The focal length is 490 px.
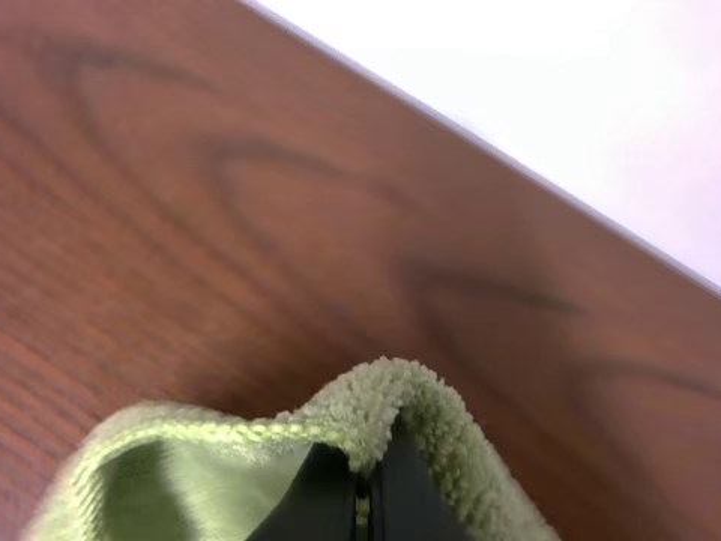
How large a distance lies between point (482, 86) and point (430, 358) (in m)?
0.156

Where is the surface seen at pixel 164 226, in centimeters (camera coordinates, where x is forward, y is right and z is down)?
(20.2, -8.1, -1.8)

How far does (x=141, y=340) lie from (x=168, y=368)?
0.049 ft

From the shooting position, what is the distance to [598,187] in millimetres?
274

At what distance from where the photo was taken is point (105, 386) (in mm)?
170

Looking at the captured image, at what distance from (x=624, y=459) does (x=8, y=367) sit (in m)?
0.245

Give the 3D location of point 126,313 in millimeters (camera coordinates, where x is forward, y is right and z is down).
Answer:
(183, -88, 16)

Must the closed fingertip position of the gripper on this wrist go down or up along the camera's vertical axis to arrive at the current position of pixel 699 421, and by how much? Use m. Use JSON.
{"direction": "down", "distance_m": 0.038}

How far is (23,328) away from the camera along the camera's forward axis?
0.171 meters

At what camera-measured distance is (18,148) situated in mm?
200

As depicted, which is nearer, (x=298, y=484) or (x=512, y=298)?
(x=298, y=484)

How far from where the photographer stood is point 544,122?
10.52 inches

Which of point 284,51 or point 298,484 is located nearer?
point 298,484

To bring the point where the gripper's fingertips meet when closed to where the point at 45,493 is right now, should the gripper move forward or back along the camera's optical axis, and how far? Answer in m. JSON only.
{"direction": "forward", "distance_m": 0.057}

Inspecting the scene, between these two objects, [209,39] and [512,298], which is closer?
[512,298]

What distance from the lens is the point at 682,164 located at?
0.253 metres

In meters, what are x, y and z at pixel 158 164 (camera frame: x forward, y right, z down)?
(0.213, -0.088, -0.046)

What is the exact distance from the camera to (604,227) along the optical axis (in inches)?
10.63

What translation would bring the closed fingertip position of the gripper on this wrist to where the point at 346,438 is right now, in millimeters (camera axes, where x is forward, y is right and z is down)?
(-18, -2, -8)

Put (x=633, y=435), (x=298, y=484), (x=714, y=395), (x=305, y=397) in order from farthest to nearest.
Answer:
(x=714, y=395)
(x=633, y=435)
(x=305, y=397)
(x=298, y=484)

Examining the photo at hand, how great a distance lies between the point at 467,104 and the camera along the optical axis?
276mm

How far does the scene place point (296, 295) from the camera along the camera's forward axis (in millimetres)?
204

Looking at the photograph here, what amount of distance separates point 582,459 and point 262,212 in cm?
17.4

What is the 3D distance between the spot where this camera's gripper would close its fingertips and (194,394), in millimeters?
102

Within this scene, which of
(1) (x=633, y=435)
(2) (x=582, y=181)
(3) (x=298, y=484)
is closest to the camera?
(3) (x=298, y=484)

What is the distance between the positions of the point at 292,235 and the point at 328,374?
6.4 centimetres

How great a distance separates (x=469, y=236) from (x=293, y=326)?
0.329 ft
